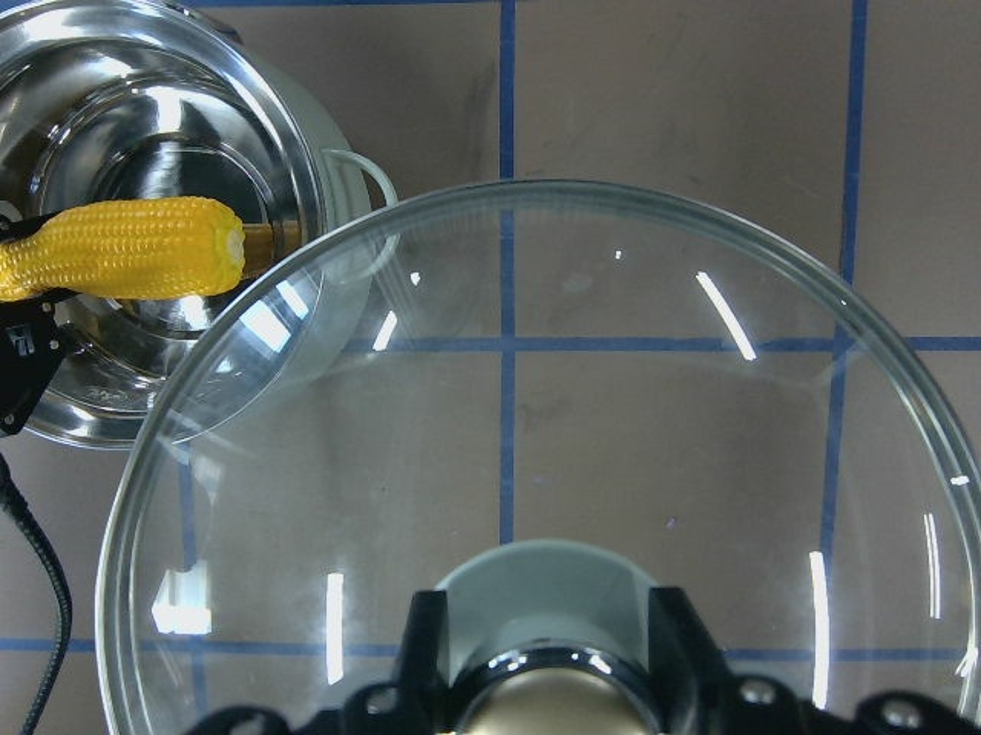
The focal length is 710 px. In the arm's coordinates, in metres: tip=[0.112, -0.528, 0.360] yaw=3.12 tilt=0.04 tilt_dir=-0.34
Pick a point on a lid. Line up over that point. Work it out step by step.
Lid: at (607, 366)
Spot straight below the gripper: (547, 628)
Gap right in the picture ≈ 0.054 m
Gap up in the picture ≈ 0.030 m
Picture right, in the arm's axes = (cos(yaw), sin(yaw)) = (cos(3.12), sin(3.12)) = (-1.000, 0.022)
Picture up, in the arm's axes = (-sin(yaw), cos(yaw)) = (-0.022, -1.000)
Move = gap right · picture right + gap up · picture up = 0.054 · (-1.000, 0.022) + 0.030 · (-0.022, -1.000) = (-0.055, -0.029) m
Target = tip + move = (0.112, -0.528) + (-0.055, -0.029) = (0.057, -0.557) m
Length of the move = √((-0.055)² + (-0.029)²) = 0.062 m
Lined up to begin with (within 0.02 m)? 0.062 ≥ 0.02, so no
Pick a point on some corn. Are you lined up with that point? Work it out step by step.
Corn: at (138, 248)
Spot straight below the gripper: (547, 628)
Gap right in the picture ≈ -0.194 m
Gap up in the picture ≈ 0.105 m
Picture right, in the arm's axes = (cos(yaw), sin(yaw)) = (cos(3.12), sin(3.12)) = (-1.000, 0.022)
Picture up, in the arm's axes = (-sin(yaw), cos(yaw)) = (-0.022, -1.000)
Move = gap right · picture right + gap up · picture up = -0.194 · (-1.000, 0.022) + 0.105 · (-0.022, -1.000) = (0.192, -0.109) m
Target = tip + move = (0.112, -0.528) + (0.192, -0.109) = (0.304, -0.637) m
Length of the move = √(0.192² + (-0.109)²) = 0.221 m
Lined up (within 0.02 m)? 0.221 ≥ 0.02, so no
